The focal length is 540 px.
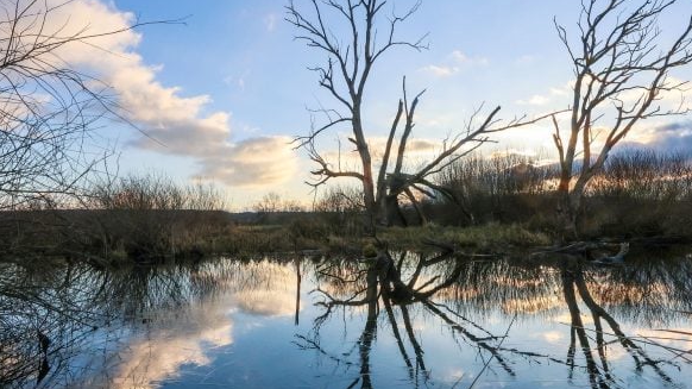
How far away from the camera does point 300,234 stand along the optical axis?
19.3 meters

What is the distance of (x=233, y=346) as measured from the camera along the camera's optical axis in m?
5.69

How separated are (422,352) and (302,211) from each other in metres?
18.9

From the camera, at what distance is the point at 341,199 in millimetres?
20367

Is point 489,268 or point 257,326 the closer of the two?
point 257,326

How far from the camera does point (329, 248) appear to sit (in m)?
17.3

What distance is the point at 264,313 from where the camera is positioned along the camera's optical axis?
25.0 feet

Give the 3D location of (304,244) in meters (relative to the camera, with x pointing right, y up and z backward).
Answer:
(-1.37, -1.69, -18.25)

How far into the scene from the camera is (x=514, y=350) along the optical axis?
5124mm

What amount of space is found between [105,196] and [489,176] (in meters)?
20.5

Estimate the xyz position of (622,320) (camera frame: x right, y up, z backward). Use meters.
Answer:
(3.22, -1.47, -6.22)

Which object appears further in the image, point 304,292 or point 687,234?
point 687,234

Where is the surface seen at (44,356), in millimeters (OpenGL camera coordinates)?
(-2914, -1567, -5295)

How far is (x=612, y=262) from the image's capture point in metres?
12.3

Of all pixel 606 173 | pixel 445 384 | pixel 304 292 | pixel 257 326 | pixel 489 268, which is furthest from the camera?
pixel 606 173

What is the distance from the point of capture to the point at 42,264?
15.5 feet

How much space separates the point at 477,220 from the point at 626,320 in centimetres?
1587

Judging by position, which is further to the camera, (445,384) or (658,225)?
(658,225)

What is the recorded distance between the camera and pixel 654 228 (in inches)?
725

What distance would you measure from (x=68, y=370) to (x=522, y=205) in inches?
762

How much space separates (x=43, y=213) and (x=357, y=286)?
6.41 m

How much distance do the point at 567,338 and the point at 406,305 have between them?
8.95 feet

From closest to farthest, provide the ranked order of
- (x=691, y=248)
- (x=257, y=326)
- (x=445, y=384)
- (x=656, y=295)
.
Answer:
1. (x=445, y=384)
2. (x=257, y=326)
3. (x=656, y=295)
4. (x=691, y=248)
